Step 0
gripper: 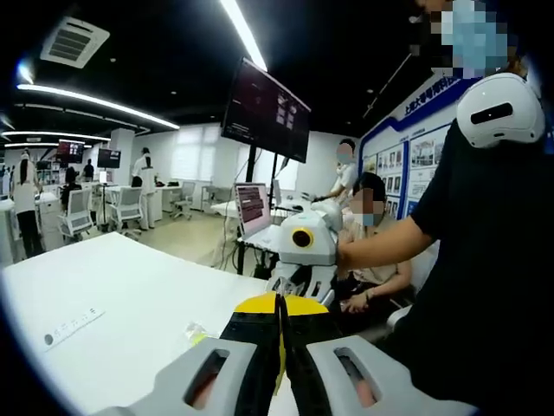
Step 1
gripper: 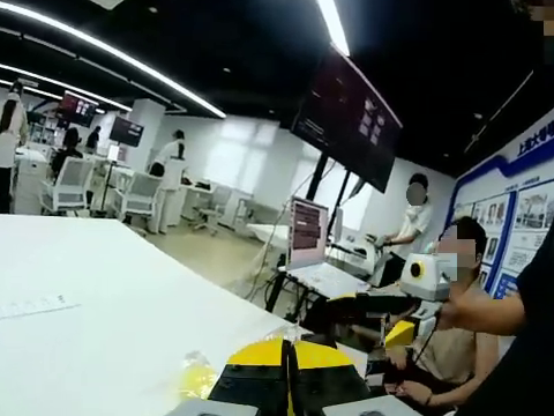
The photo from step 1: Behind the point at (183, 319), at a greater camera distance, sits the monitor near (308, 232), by 0.40m.
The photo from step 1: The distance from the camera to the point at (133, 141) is 3.11m.
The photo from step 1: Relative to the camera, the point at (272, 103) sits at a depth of 4.49m.
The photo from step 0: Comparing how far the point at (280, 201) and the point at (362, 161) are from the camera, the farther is the point at (362, 161).
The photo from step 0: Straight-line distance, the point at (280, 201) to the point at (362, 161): 3.05m.
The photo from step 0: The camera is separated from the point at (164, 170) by 4.72m.
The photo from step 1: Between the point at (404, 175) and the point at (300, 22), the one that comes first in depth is the point at (300, 22).
